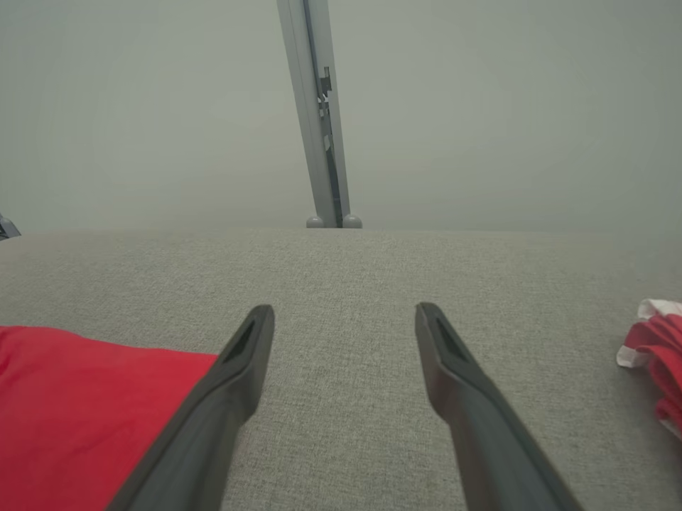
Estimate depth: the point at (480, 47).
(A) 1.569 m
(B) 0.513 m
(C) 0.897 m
(B) 0.513 m

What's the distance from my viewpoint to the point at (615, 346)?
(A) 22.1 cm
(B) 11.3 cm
(A) 22.1 cm

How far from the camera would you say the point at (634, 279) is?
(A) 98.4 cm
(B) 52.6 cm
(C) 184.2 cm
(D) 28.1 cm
(D) 28.1 cm

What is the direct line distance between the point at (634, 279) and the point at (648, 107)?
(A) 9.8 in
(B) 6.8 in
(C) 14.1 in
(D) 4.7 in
(C) 14.1 in

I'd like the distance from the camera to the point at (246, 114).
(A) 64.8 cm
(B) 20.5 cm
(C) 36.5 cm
(A) 64.8 cm

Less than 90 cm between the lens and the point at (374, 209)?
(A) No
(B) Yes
(B) Yes

